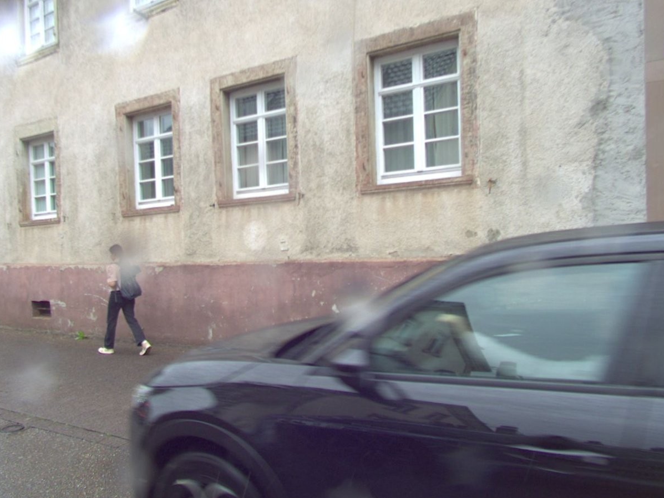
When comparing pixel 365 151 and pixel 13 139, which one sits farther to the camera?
pixel 13 139

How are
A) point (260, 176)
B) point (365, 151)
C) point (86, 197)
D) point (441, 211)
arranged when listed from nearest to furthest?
point (441, 211)
point (365, 151)
point (260, 176)
point (86, 197)

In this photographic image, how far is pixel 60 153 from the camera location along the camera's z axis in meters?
9.05

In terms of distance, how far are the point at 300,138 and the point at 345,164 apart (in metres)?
0.70

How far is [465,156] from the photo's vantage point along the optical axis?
6.52m

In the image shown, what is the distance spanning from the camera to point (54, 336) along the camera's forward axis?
9168 mm

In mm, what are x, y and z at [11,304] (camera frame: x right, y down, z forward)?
(-5999, 1001, 9712)

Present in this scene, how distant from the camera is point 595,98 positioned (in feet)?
17.8

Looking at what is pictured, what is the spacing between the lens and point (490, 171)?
5.81m

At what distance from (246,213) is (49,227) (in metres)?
4.34

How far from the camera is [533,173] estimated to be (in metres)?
5.61

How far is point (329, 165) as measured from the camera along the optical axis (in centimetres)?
666

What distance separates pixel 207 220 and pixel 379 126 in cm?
266

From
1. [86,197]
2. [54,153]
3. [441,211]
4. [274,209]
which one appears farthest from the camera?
[54,153]

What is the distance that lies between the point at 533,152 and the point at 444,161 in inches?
49.0

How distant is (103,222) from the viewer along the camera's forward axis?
337 inches

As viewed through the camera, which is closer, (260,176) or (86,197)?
(260,176)

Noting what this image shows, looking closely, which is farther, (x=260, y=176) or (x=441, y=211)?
(x=260, y=176)

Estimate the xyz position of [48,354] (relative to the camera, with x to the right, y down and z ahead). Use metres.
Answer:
(-4.22, 1.52, 7.77)

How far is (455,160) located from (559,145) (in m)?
1.32

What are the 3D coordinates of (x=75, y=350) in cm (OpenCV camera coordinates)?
(-406, 156, 832)

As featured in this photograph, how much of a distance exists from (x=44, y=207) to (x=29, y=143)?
1.17 metres

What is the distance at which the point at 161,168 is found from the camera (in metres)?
8.19
